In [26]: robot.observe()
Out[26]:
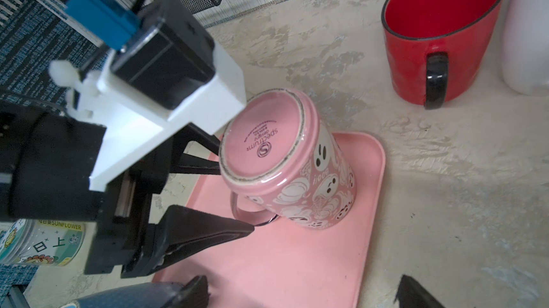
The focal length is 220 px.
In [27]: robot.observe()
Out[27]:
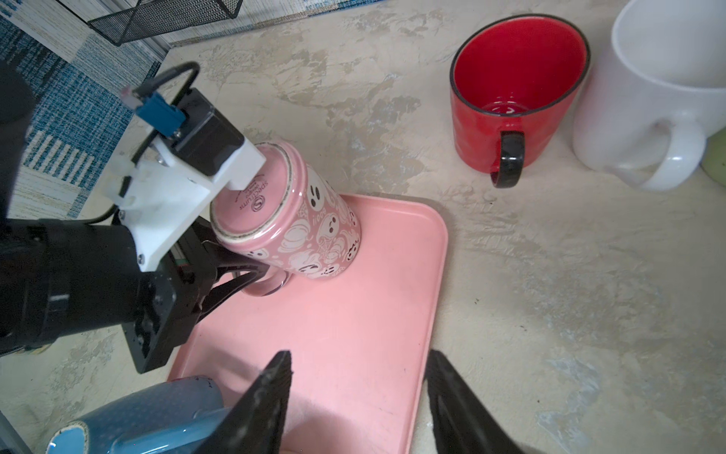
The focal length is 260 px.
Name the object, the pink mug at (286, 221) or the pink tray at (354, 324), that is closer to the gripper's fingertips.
the pink mug
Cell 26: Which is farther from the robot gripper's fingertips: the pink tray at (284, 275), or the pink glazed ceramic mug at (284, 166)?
the pink tray
